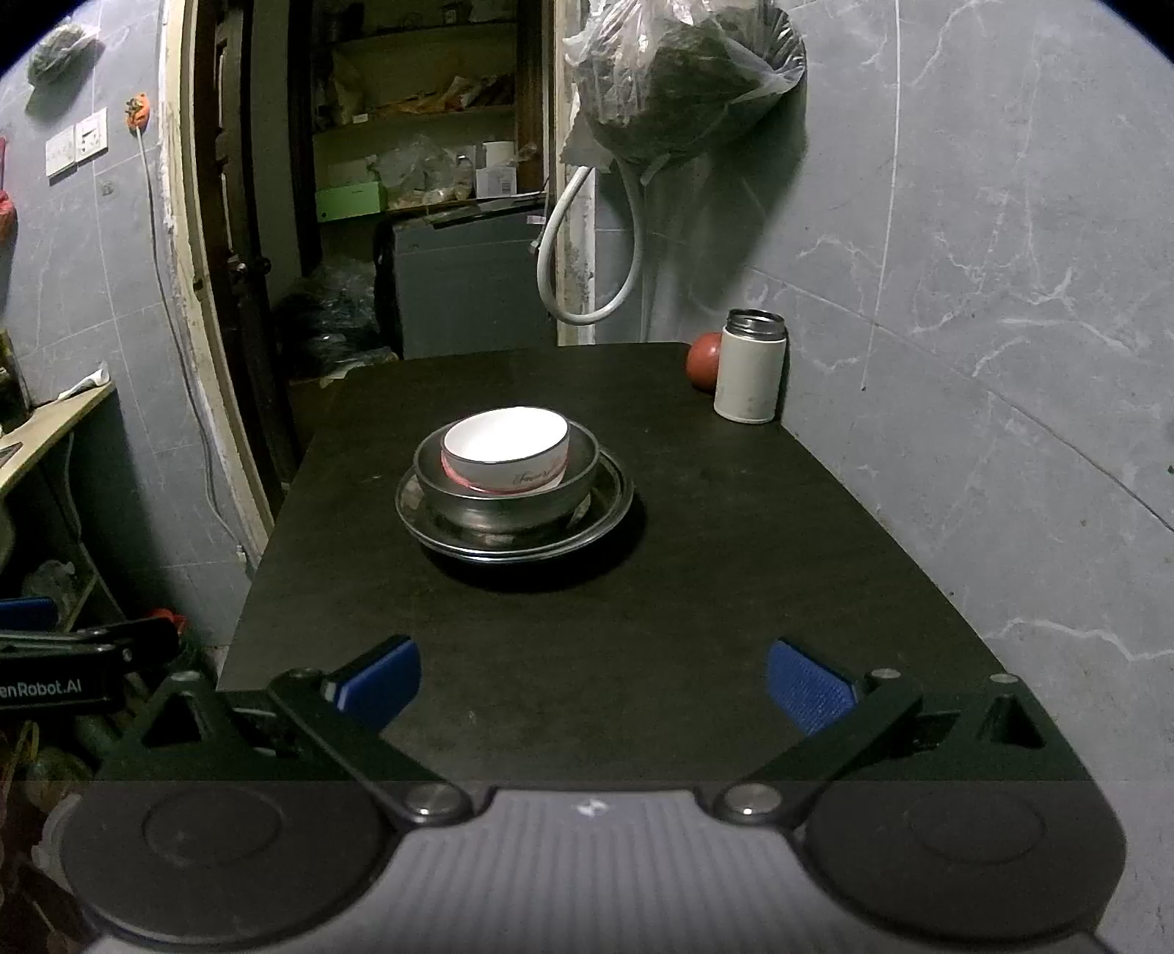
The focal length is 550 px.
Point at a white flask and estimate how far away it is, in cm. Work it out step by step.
Location: (750, 376)
Edges: (719, 363), (783, 370)
Apparent span = √((783 − 719)² + (370 − 363)²) = 64 px
Real span ≈ 6.5 cm
Distance from the camera = focal length × real span ÷ apparent span = 550 × 6.5 ÷ 64 = 55.9 cm
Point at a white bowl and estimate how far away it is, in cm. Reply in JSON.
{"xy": [507, 450], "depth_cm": 34.2}
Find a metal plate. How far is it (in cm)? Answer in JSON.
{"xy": [514, 540], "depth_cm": 34.0}
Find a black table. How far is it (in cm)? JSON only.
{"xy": [661, 602], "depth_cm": 33.3}
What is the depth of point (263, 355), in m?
1.402
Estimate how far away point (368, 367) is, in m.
0.674
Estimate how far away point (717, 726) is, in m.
0.257
